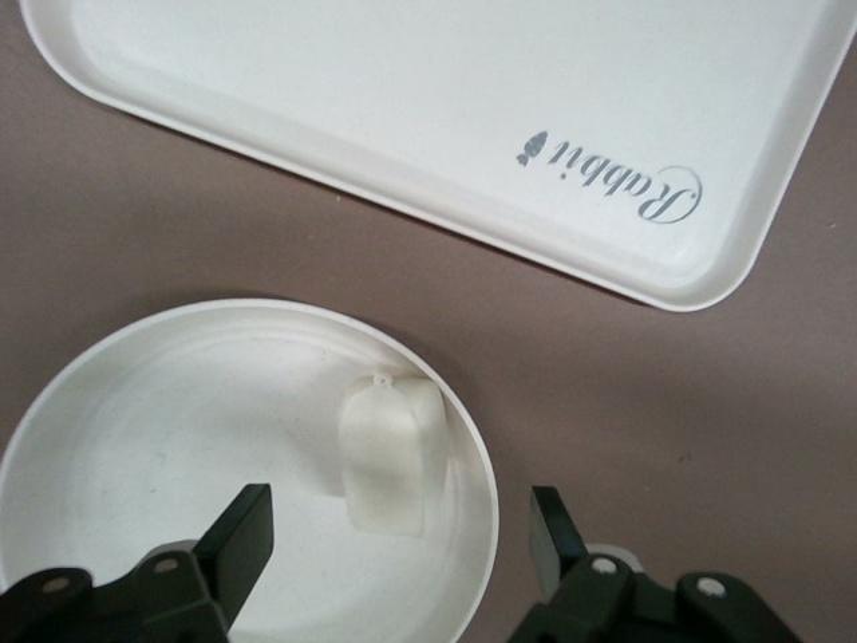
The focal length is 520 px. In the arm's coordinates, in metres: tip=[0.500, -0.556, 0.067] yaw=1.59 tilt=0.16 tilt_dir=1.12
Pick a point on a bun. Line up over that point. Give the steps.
Bun: pixel (393, 453)
Going straight down, the gripper lands at: (393, 476)
Gap right in the image ≈ 0.000 m
Gap up in the image ≈ 0.010 m
Image right, in the arm's axes = (cos(yaw), sin(yaw)) = (cos(1.59), sin(1.59)) = (-0.019, 1.000)
Image up, in the arm's axes = (-sin(yaw), cos(yaw)) = (-1.000, -0.019)
Move = gap right × image right + gap up × image up = 0.000 × (-0.019, 1.000) + 0.010 × (-1.000, -0.019) = (-0.010, 0.000) m
Target = tip + move = (0.500, -0.556) + (-0.010, 0.000) = (0.490, -0.556) m
Length of the move = √((-0.010)² + 0.000²) = 0.010 m
Lined up before the move (within 0.02 m)? 0.010 < 0.02, so yes
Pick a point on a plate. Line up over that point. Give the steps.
Plate: pixel (161, 442)
Going straight down, the gripper lands at: (393, 476)
Gap right in the image ≈ -0.096 m
Gap up in the image ≈ 0.007 m
Image right, in the arm's axes = (cos(yaw), sin(yaw)) = (cos(1.59), sin(1.59)) = (-0.019, 1.000)
Image up, in the arm's axes = (-sin(yaw), cos(yaw)) = (-1.000, -0.019)
Move = gap right × image right + gap up × image up = -0.096 × (-0.019, 1.000) + 0.007 × (-1.000, -0.019) = (-0.005, -0.096) m
Target = tip + move = (0.500, -0.556) + (-0.005, -0.096) = (0.495, -0.652) m
Length of the move = √((-0.005)² + (-0.096)²) = 0.096 m
Lined up before the move (within 0.02 m)? 0.096 ≥ 0.02, so no
